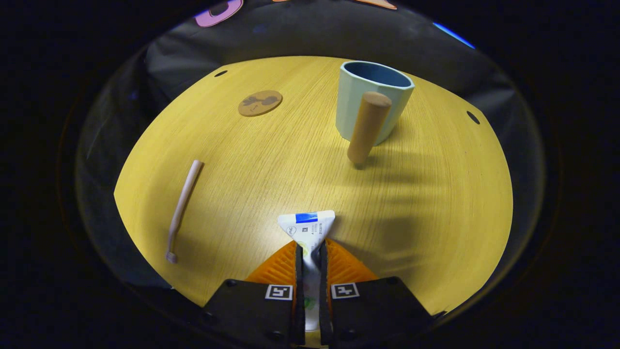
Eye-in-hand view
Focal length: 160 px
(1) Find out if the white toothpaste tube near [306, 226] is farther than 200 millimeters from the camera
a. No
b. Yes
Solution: a
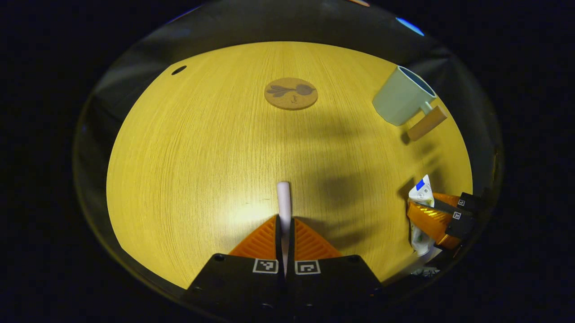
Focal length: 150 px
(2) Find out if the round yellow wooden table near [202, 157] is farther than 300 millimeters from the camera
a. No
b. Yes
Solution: a
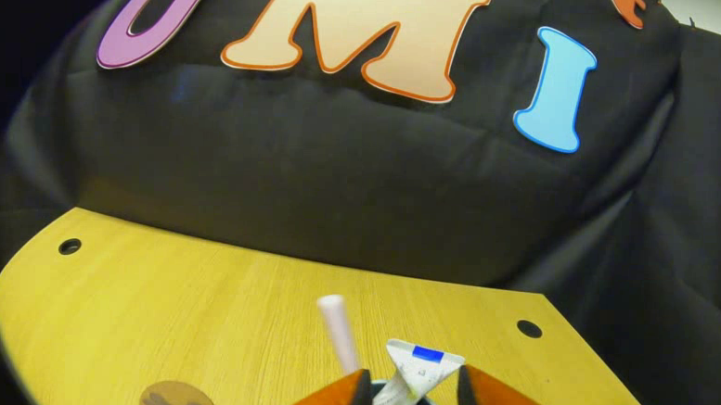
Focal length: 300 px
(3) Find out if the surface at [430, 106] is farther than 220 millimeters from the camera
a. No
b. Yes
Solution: b
